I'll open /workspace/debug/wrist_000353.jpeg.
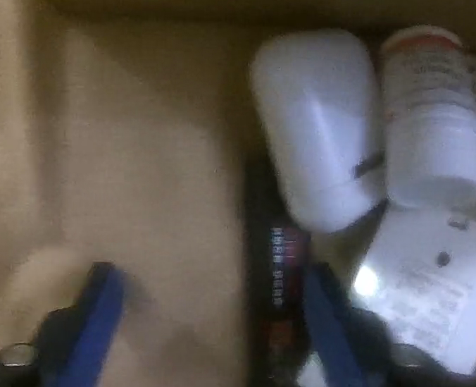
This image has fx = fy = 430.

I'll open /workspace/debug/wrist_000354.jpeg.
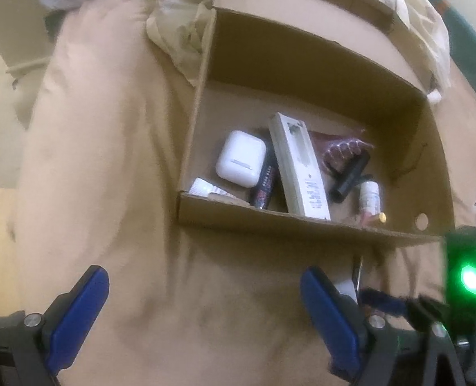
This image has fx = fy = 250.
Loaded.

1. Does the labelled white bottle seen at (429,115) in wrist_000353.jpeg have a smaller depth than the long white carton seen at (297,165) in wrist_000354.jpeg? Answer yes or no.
Yes
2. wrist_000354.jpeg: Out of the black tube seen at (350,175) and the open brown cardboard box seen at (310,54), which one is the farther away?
black tube
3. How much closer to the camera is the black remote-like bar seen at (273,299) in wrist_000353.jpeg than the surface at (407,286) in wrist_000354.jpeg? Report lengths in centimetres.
13.6
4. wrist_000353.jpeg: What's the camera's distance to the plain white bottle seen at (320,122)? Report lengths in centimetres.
10.4
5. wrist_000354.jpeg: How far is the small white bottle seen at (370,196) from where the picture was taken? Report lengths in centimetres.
25.6
